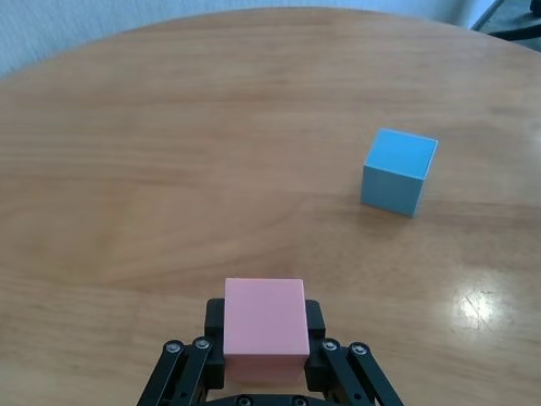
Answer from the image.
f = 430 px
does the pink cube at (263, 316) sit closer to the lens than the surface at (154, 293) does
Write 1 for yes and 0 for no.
1
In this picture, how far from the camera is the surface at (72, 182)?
27.5 cm.
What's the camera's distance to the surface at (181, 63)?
35.8 cm.
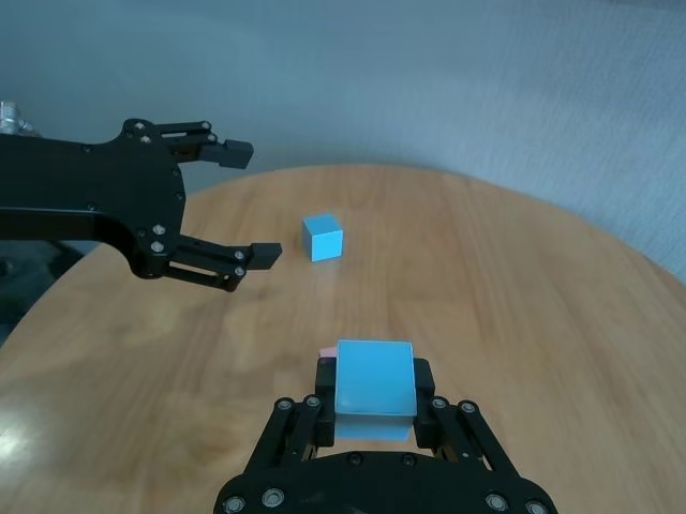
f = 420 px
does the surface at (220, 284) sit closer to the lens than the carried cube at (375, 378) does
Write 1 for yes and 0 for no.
0
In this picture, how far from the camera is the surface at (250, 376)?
30.1 cm.
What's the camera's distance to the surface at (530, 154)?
49.6 cm.
